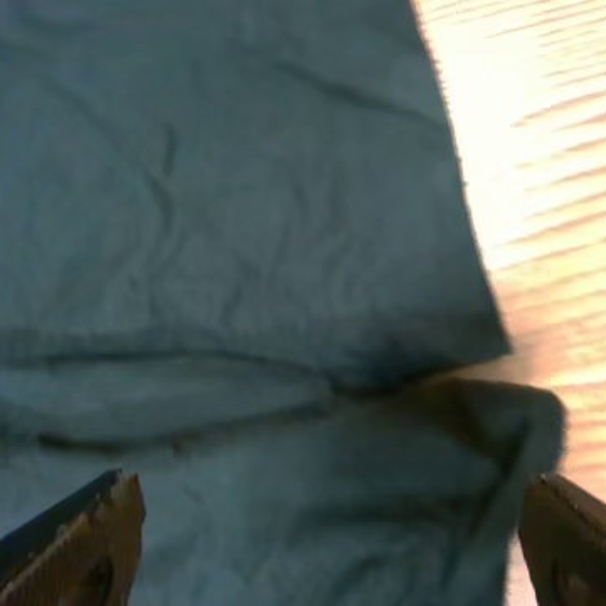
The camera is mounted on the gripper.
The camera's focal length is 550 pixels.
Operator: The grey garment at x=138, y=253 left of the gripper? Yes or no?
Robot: Yes
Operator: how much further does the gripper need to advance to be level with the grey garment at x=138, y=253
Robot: Approximately 16.7 cm
